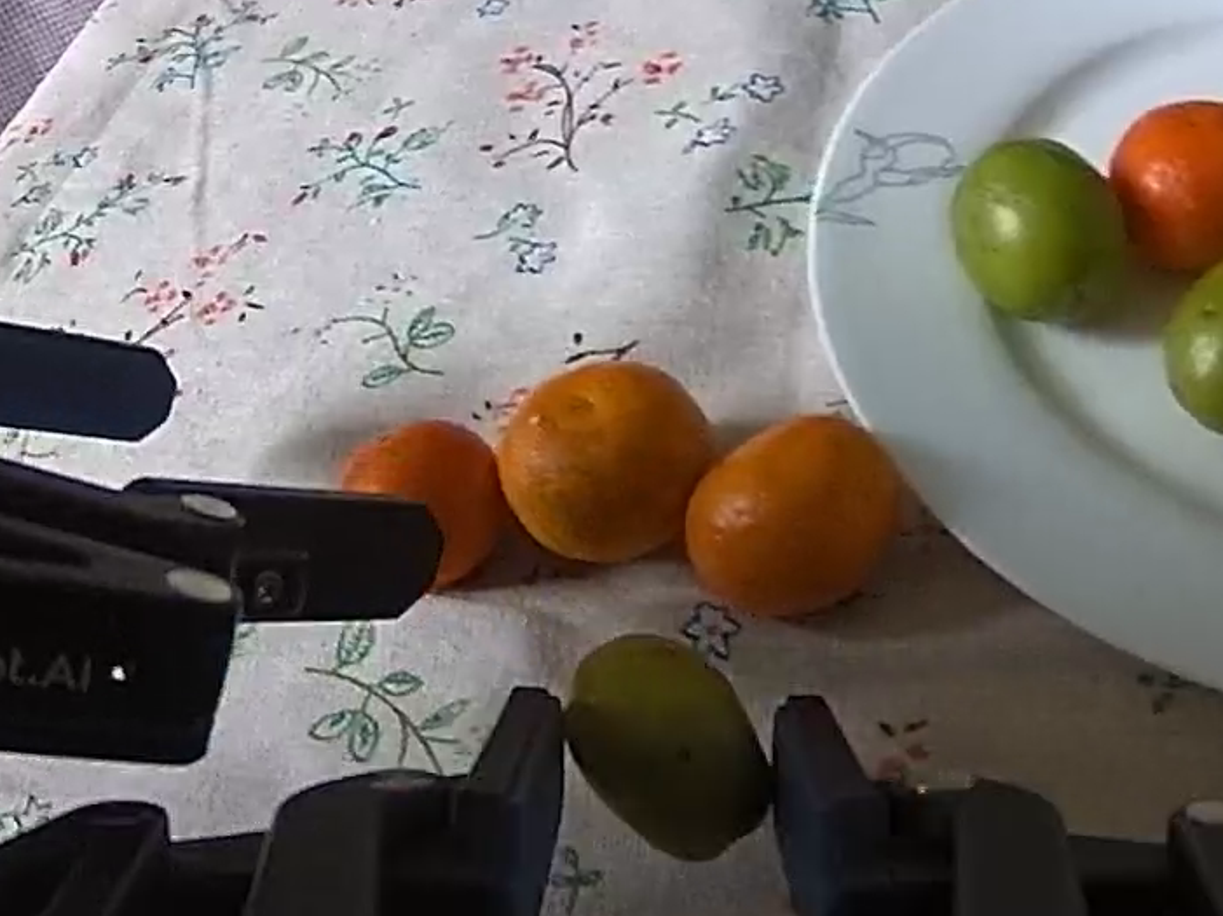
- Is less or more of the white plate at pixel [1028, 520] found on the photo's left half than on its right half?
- Less.
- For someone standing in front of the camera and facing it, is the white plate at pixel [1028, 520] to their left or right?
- Left.
